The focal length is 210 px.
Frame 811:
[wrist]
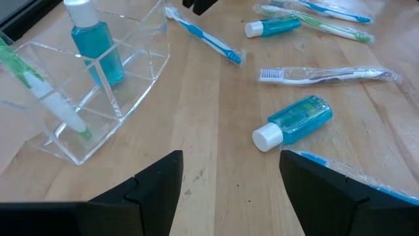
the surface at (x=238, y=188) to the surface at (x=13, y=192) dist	19.0 centimetres
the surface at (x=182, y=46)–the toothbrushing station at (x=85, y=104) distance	15.4 centimetres
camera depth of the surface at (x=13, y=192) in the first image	17.5 centimetres
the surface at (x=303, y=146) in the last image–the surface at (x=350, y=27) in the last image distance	28.6 centimetres
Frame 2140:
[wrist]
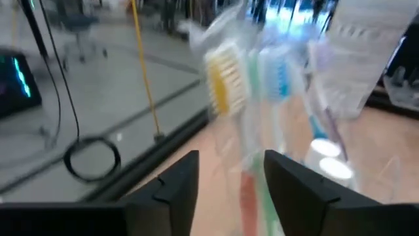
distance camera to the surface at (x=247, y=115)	12.2 centimetres
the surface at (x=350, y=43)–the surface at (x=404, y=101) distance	21.4 centimetres
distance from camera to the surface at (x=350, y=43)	34.0 centimetres
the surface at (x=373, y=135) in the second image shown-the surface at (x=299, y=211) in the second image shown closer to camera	the surface at (x=299, y=211) in the second image shown
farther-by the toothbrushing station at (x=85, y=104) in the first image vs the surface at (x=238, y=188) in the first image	5.1 centimetres
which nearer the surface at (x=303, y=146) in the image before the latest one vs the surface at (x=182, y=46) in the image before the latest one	the surface at (x=303, y=146) in the image before the latest one
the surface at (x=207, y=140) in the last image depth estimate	32.4 centimetres
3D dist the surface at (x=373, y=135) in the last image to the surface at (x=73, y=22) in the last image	350.8 centimetres
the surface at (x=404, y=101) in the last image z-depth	43.3 centimetres
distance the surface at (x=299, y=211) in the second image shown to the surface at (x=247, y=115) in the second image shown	6.2 centimetres
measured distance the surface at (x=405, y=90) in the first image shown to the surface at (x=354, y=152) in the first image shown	14.1 centimetres
